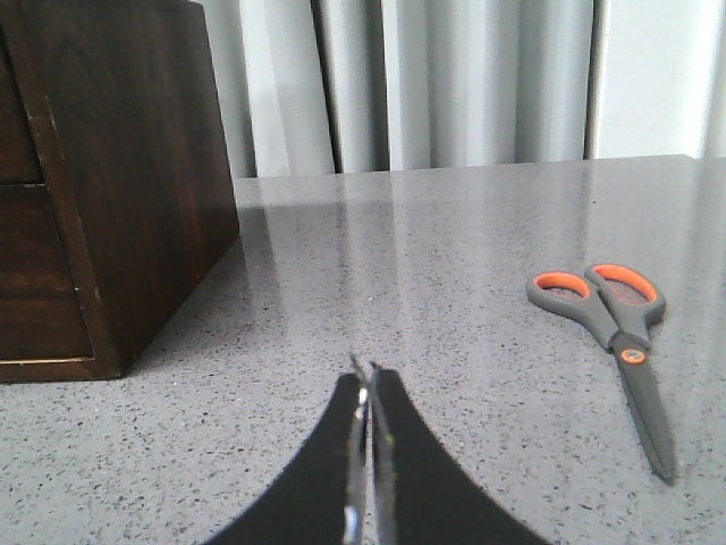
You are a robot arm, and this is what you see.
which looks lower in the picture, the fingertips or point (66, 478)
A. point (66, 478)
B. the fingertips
A
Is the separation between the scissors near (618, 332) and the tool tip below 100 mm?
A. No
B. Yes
A
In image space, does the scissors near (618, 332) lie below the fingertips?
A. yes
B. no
B
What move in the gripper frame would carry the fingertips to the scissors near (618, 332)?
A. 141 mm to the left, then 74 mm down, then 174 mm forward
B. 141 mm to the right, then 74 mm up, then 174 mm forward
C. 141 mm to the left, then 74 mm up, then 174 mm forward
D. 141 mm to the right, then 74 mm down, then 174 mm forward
D
